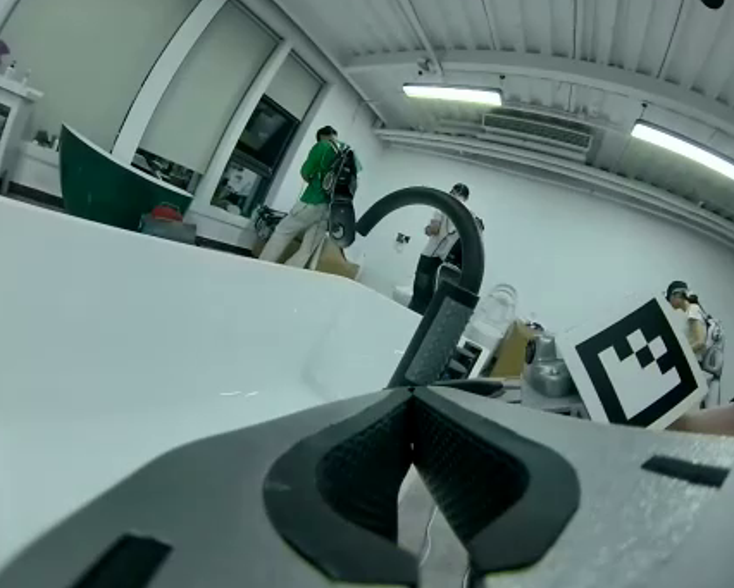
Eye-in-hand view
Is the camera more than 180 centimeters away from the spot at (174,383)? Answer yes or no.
No.
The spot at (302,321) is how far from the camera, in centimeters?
107.7 centimeters.
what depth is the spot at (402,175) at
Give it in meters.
4.061 meters.
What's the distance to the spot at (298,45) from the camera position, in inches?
94.9 inches.
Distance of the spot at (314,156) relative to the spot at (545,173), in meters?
3.013 meters.
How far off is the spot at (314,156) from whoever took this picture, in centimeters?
229.9 centimeters.
